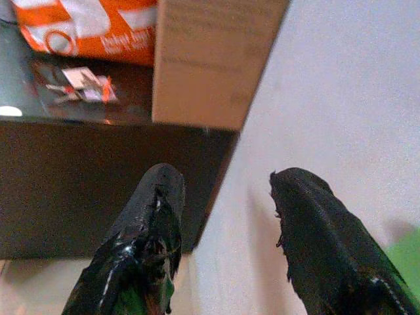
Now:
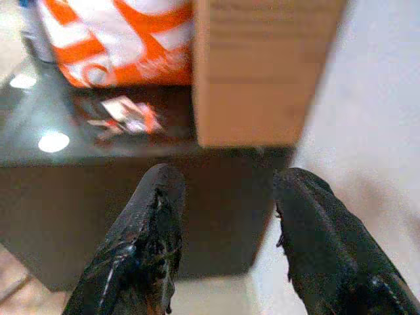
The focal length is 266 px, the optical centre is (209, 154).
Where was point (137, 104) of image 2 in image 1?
[97, 76]
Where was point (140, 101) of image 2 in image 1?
[100, 74]
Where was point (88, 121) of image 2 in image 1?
[46, 86]
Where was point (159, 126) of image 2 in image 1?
[116, 99]
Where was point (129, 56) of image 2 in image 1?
[95, 28]
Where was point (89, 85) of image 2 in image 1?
[50, 51]
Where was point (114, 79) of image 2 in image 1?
[77, 49]
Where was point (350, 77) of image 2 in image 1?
[283, 73]
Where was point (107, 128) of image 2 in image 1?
[65, 95]
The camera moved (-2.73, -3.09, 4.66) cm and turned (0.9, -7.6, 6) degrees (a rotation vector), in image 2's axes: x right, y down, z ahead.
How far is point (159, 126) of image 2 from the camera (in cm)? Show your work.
In image 1: (116, 99)
Lens distortion: small
With the camera's turn undone = (116, 99) rotated by (-0.9, 7.6, -6) degrees = (149, 113)
Disparity in y = 113 − 126 = -13 px
Pixels from centre = 113 − 154 = -41 px
Depth = (focal length × move down − pixels from centre × move ahead) ÷ disparity = (266 × (-3.09) − (-41) × 4.66) ÷ (-13) = (-821.94 − (-191.06)) ÷ (-13) = -630.88 ÷ (-13) = 48.5 cm
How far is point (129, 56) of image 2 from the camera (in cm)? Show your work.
In image 1: (95, 28)
Lens distortion: small
With the camera's turn undone = (95, 28) rotated by (-0.9, 7.6, -6) degrees = (124, 49)
Disparity in y = 49 − 56 = -7 px, too small to triangulate
Depth ≈ 52.1 cm
